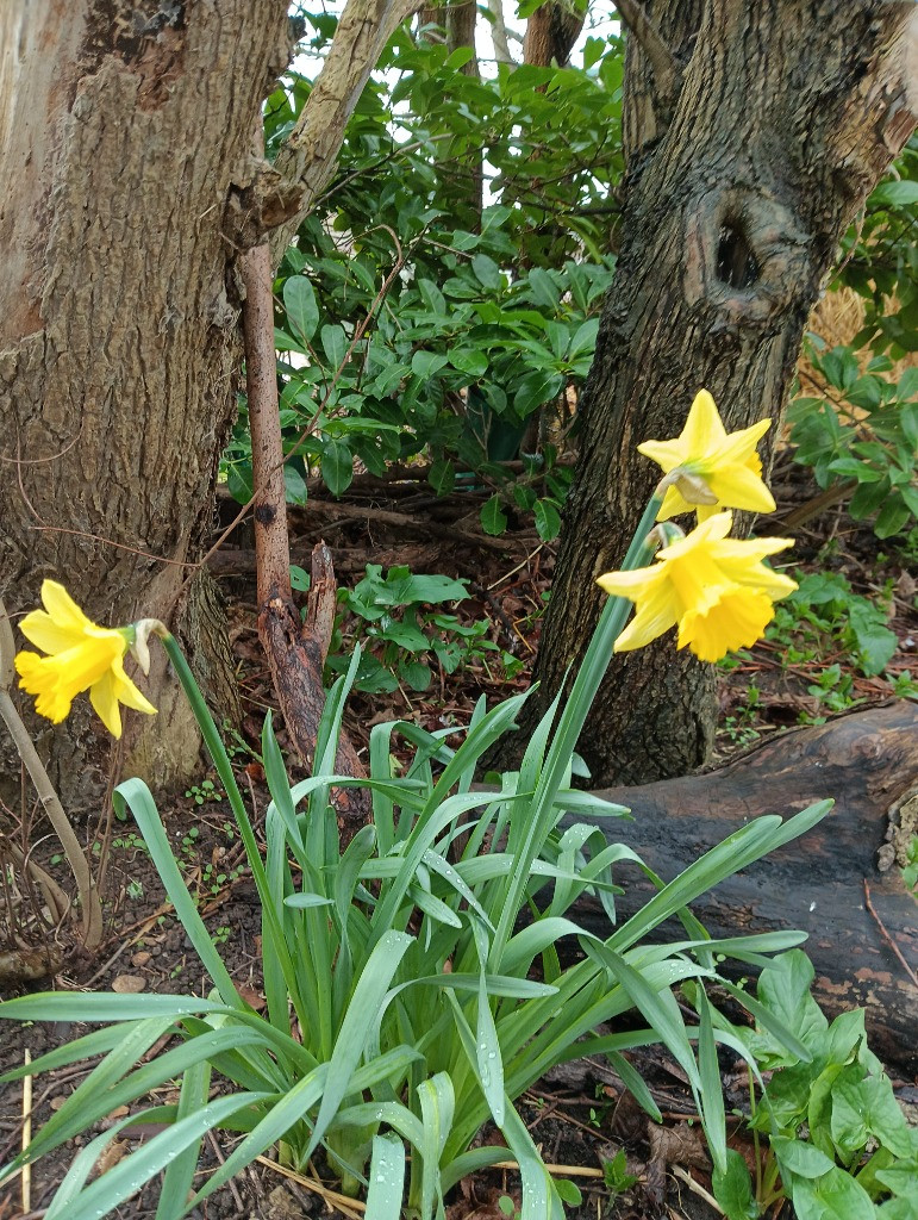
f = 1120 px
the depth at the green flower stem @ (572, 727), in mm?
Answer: 493 mm
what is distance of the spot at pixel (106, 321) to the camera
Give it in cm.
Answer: 66.5 cm
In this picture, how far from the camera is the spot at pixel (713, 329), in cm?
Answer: 71.9 cm
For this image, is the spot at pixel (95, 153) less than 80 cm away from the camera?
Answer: yep
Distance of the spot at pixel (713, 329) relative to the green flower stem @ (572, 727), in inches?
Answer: 13.5 in
